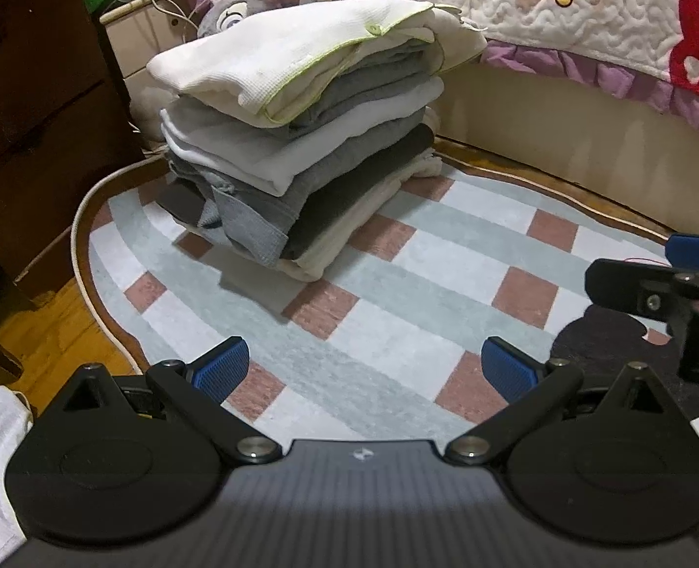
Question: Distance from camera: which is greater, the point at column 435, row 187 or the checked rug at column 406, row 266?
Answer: The point at column 435, row 187.

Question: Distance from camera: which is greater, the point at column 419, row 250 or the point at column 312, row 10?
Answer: The point at column 419, row 250.

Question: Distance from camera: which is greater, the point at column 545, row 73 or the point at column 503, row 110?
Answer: The point at column 503, row 110.

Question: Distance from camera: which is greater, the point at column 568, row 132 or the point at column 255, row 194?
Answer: The point at column 568, row 132.

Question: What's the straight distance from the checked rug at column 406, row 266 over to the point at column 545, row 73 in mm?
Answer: 337 mm.

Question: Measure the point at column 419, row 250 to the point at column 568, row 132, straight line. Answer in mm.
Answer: 303 mm.

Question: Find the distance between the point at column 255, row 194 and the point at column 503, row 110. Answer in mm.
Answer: 407 mm.

